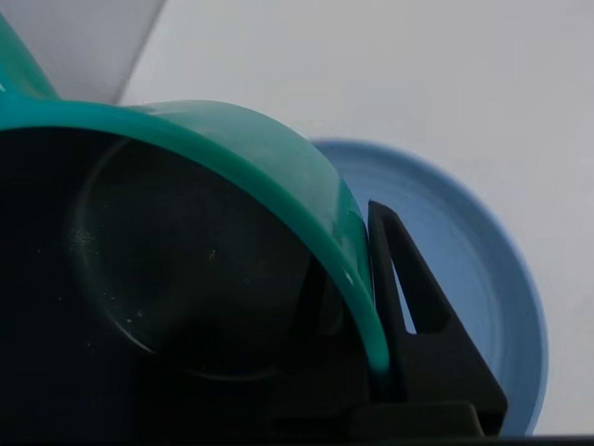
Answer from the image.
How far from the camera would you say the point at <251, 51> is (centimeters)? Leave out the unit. 24.6
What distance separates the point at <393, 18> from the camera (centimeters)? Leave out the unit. 21.0
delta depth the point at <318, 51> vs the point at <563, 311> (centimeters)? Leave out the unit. 4.2
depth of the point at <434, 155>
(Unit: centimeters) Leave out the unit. 20.6
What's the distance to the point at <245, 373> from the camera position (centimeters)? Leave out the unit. 11.3
